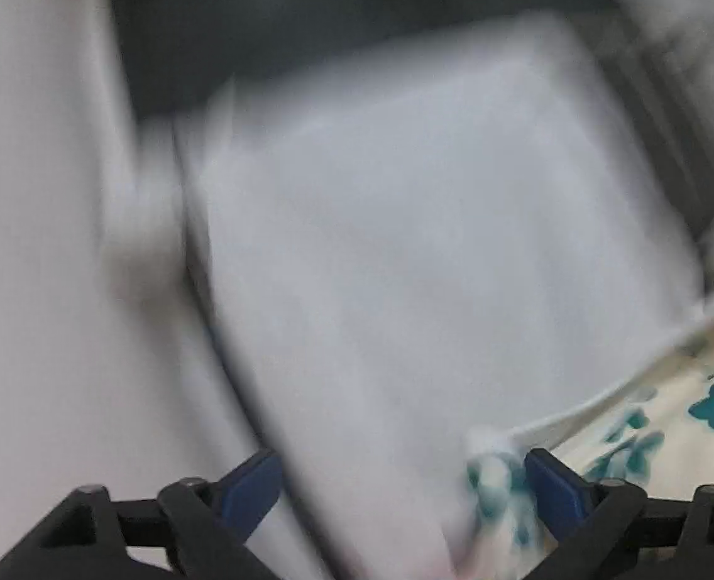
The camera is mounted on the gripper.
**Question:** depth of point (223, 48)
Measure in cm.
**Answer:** 92.9 centimeters

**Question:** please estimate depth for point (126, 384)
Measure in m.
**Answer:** 0.588 meters

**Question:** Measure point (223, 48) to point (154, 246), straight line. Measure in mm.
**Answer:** 537 millimeters

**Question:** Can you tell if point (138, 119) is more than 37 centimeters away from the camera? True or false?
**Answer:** true

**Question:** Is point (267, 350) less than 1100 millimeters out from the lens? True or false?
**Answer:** true

